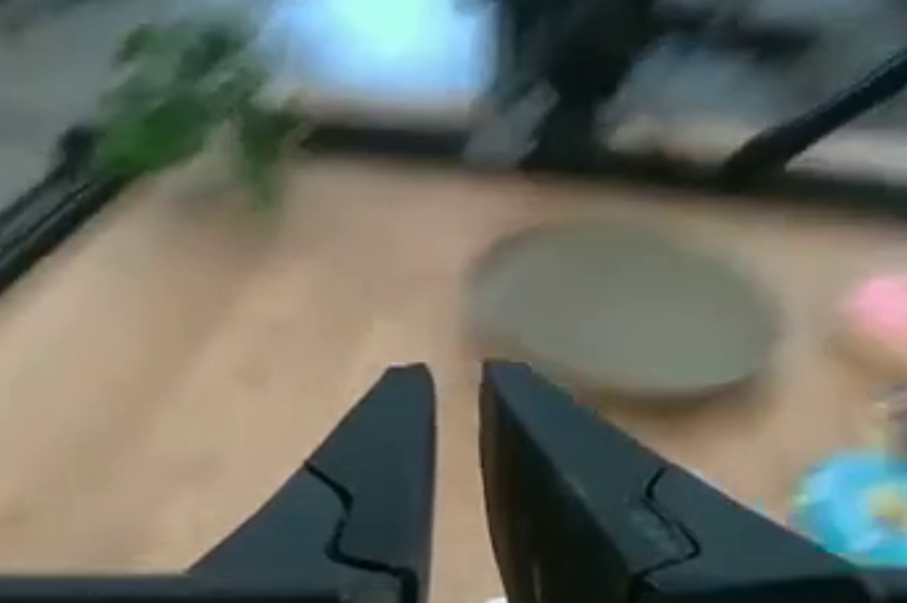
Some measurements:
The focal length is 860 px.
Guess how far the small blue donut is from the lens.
~38.4 cm.
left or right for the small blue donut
Right.
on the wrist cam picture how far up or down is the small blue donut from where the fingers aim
19.4 cm down.
